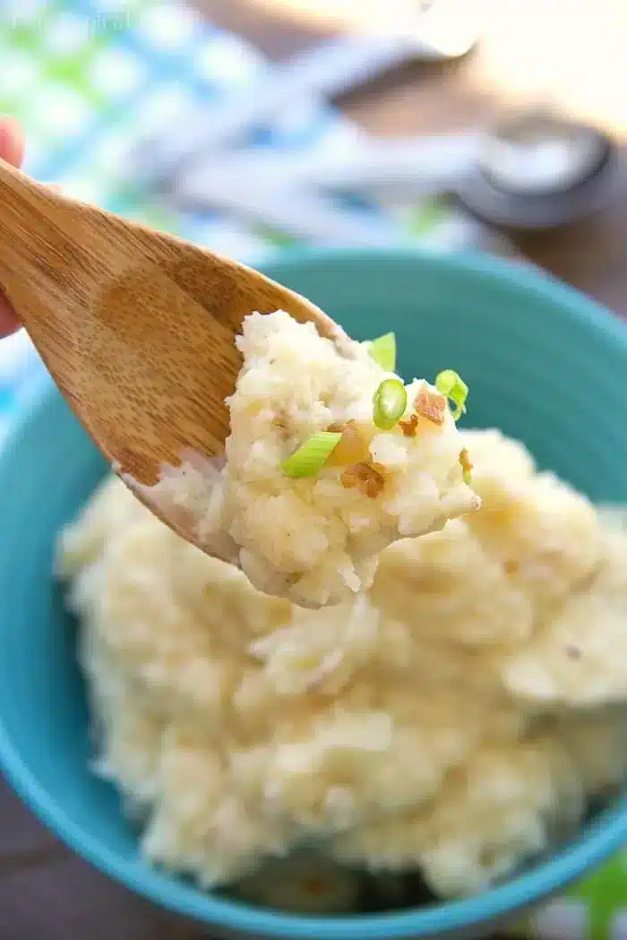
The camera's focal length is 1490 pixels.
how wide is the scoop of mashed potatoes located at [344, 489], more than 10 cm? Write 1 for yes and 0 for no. 0
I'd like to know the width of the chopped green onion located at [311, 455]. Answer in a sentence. The width of the chopped green onion located at [311, 455] is 0.6 cm.
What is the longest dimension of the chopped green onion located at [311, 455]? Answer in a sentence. The object referred to as the chopped green onion located at [311, 455] is roughly 1.3 cm long.
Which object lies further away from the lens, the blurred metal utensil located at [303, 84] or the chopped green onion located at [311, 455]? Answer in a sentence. Out of the blurred metal utensil located at [303, 84] and the chopped green onion located at [311, 455], the one further from the camera is the blurred metal utensil.
